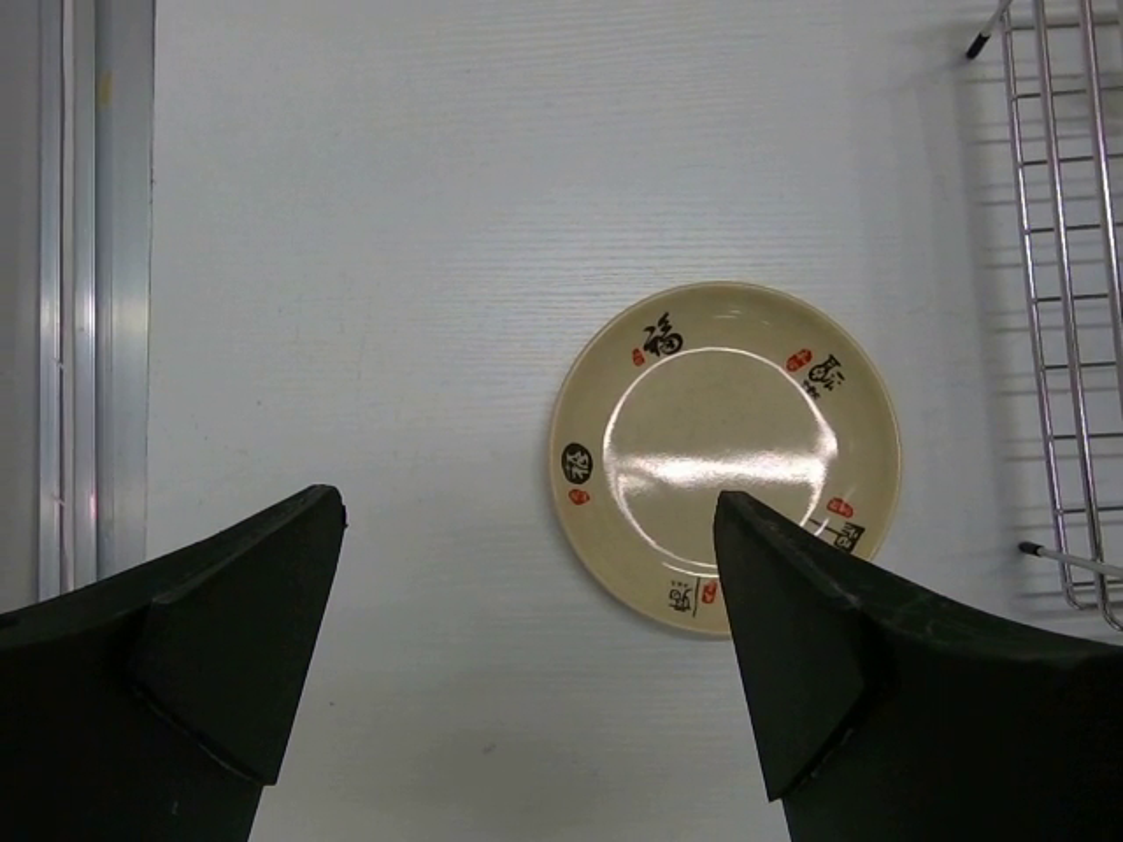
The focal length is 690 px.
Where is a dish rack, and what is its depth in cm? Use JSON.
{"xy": [1062, 114], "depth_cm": 32.0}
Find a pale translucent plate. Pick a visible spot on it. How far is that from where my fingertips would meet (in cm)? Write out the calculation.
Where the fingertips would meet: at (523, 505), depth ~ 14.9 cm
Pale translucent plate: at (715, 386), depth ~ 30.8 cm
Forward = object depth - fingertip depth = 30.8 - 14.9 = 15.9 cm
Right of the fingertips ~ 8.0 cm
Down from the fingertips ~ -3.5 cm
Distance = sqrt(forward**2 + right**2 + down**2) = sqrt(15.9**2 + 8.0**2 + (-3.5)**2) = 18.1 cm
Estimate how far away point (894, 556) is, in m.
0.30
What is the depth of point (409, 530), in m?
0.31
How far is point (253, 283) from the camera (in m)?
0.32
